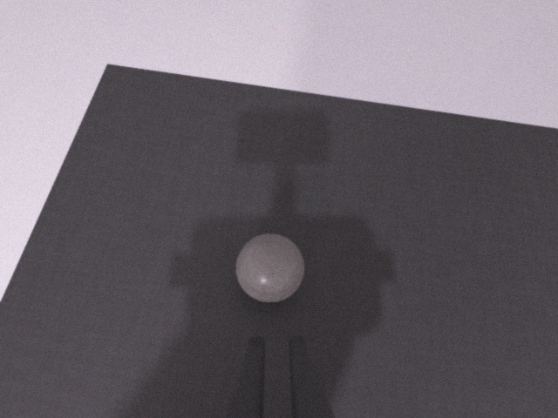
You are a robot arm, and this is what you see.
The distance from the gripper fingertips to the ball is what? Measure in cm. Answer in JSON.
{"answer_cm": 9.8}
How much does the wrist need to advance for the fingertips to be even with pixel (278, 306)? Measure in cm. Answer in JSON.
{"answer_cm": 11.8}
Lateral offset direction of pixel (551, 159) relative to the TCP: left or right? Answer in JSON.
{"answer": "right"}
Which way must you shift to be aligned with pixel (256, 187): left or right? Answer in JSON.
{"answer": "left"}
